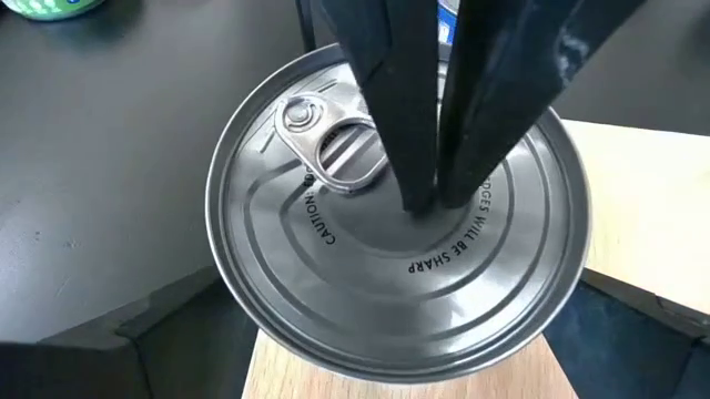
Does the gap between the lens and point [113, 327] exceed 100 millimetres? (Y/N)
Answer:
N
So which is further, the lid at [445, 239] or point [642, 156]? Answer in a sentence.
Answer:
Between the lid at [445, 239] and point [642, 156], the greater distance from the camera belongs to point [642, 156].
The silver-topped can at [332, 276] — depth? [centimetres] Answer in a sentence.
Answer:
Seen from the camera, the silver-topped can at [332, 276] lies at a depth of 8.2 centimetres.
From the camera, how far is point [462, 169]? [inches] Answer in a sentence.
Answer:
Point [462, 169] is at a depth of 2.7 inches.
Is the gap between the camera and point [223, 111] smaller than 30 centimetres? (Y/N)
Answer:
Y
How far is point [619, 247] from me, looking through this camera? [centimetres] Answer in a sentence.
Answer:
Point [619, 247] lies at roughly 14.0 centimetres from the camera.
